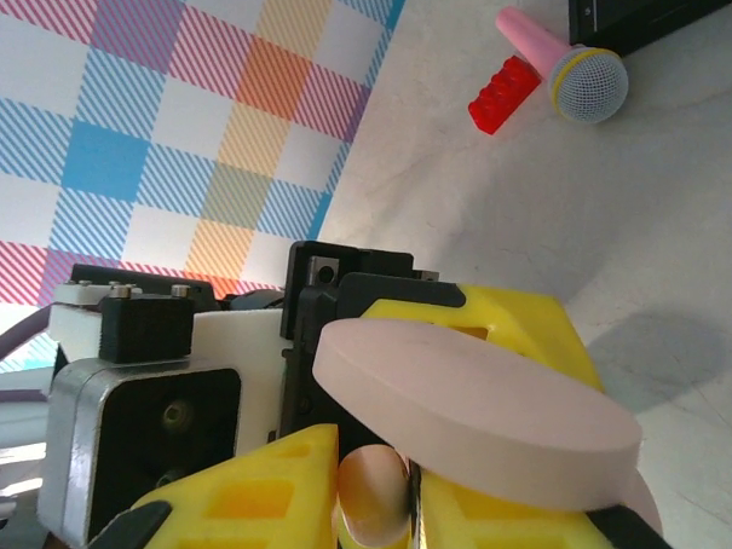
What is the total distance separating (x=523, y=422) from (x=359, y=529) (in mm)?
44

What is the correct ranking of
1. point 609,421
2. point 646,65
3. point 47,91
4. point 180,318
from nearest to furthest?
point 609,421 < point 180,318 < point 646,65 < point 47,91

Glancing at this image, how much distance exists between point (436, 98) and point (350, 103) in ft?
0.717

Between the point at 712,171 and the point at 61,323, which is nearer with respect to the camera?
the point at 61,323

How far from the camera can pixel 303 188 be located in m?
0.742

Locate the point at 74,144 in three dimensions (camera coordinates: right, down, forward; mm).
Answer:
(-360, -161, 582)

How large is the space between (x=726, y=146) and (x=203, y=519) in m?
0.348

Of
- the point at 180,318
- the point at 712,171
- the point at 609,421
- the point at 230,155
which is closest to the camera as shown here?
the point at 609,421

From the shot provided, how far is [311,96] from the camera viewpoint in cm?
68.6

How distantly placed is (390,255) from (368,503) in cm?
9.6

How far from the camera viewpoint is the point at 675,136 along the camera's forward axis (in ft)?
1.025

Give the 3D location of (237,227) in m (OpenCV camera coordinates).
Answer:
(-0.195, -0.071, 0.722)

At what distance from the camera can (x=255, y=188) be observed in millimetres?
709

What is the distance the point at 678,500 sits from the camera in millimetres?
277

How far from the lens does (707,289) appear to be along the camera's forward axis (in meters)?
0.283

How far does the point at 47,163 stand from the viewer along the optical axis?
579mm

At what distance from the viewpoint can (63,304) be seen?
0.137m

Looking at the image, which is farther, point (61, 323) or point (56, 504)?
point (61, 323)

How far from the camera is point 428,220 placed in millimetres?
512

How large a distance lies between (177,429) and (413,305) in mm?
66

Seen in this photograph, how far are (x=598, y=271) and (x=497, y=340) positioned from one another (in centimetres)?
27.4

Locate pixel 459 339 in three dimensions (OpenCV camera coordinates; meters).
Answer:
(0.017, 0.012, 0.086)
